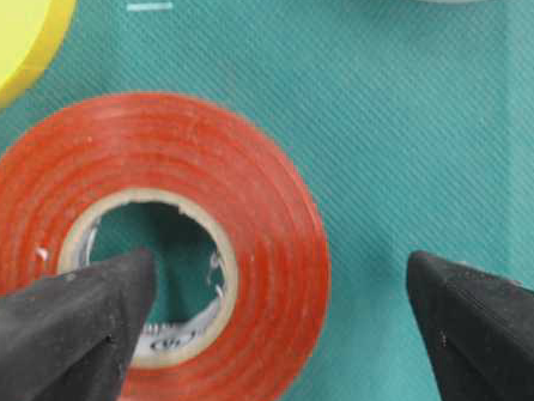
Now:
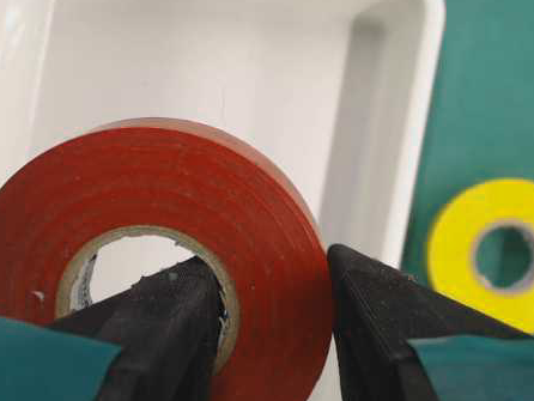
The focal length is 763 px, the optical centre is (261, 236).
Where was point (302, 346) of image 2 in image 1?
moved
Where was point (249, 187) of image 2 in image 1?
moved
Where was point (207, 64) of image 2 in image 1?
out of view
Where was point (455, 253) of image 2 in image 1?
out of view
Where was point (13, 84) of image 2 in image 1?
out of view
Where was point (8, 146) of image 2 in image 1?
out of view
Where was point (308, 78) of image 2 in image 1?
out of view
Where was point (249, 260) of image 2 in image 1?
moved
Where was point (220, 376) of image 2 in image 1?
moved
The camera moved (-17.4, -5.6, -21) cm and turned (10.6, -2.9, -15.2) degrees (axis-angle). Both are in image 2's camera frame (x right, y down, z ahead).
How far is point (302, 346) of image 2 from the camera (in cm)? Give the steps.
Match in image 1: it moved, so can't triangulate
Depth by eye ~ 15.1 cm
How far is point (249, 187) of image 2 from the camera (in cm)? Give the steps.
Match in image 1: it moved, so can't triangulate
Depth by eye ~ 14.1 cm
